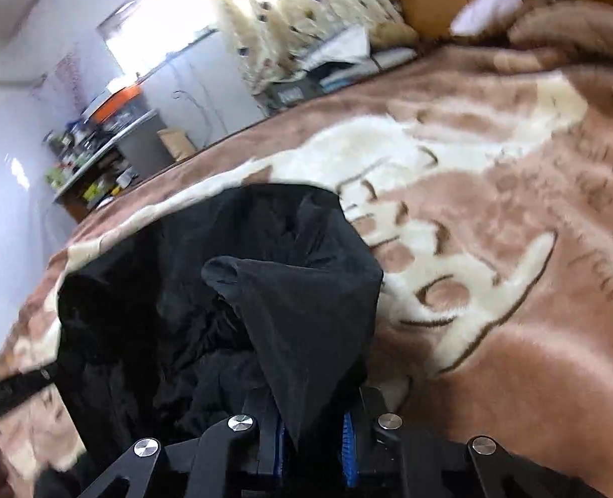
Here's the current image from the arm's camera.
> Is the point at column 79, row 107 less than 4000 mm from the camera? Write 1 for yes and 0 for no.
1
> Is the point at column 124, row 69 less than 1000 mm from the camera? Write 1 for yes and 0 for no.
0
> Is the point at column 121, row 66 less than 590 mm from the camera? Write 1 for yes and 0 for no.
0
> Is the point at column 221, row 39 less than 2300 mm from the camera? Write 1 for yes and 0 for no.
1
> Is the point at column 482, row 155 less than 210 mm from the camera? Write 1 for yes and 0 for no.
0
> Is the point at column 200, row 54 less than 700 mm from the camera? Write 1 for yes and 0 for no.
0
